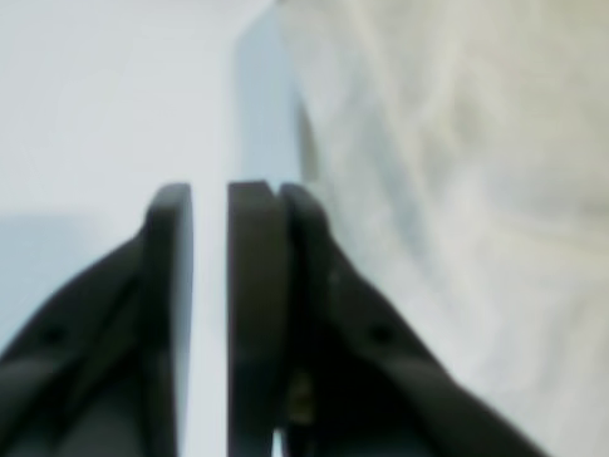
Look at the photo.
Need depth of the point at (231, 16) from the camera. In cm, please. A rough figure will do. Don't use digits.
Fifteen centimetres
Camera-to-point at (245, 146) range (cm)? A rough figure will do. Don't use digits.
Sixteen centimetres
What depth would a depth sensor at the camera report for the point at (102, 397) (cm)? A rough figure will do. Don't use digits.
Eight centimetres
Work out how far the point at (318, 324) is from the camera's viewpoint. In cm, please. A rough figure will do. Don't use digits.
Nine centimetres
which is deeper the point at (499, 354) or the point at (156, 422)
The point at (499, 354)
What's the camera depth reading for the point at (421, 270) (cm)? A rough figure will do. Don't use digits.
Sixteen centimetres
